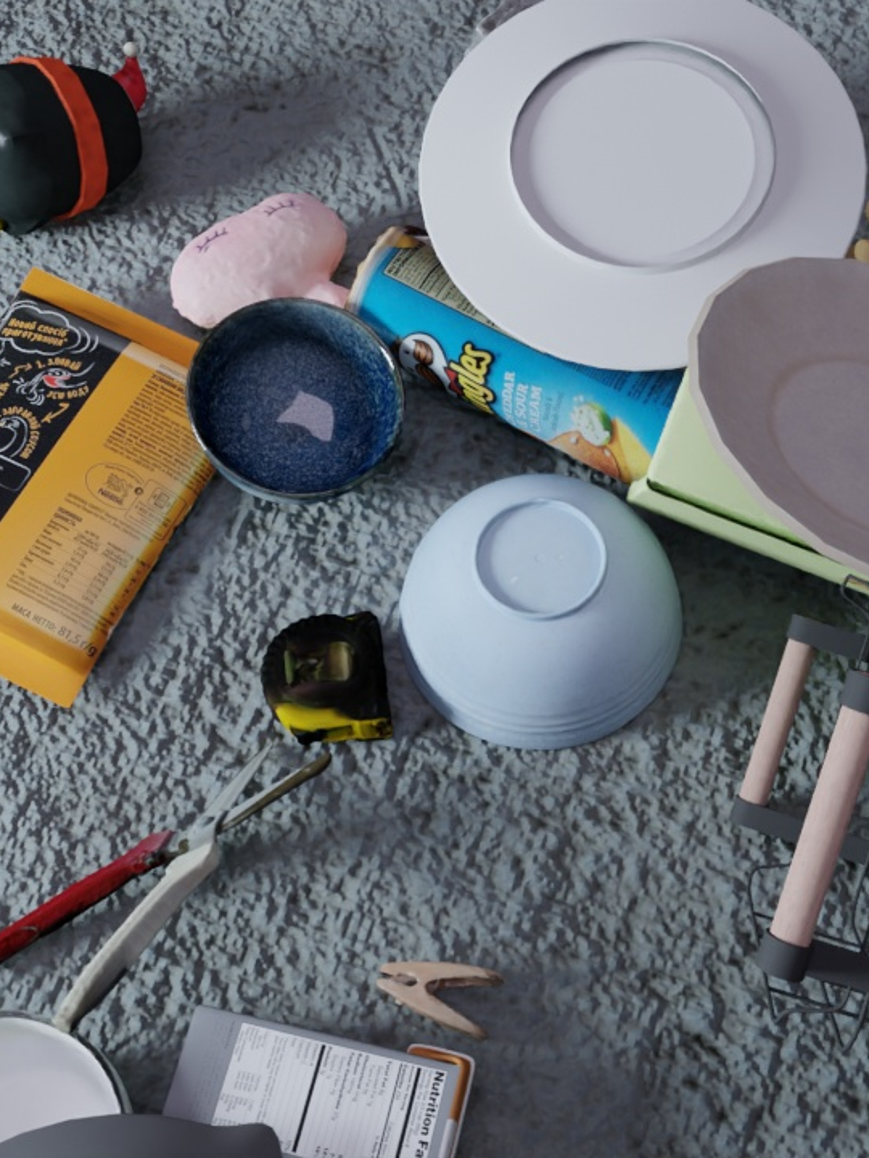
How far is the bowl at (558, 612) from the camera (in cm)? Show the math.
Opposite edges: (398, 612), (682, 612)
Physical span ≈ 14.4 cm
Span in pixels = 682 - 398 = 284 px
Focal length ≈ 1480 px
Depth = focal length · physical span / span in pixels = 1480 · 14.4 / 284 = 75.0 cm
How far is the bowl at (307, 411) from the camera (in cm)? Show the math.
Opposite edges: (186, 399), (403, 399)
Physical span ≈ 11.8 cm
Span in pixels = 403 - 186 = 217 px
Depth = focal length · physical span / span in pixels = 1480 · 11.8 / 217 = 80.5 cm
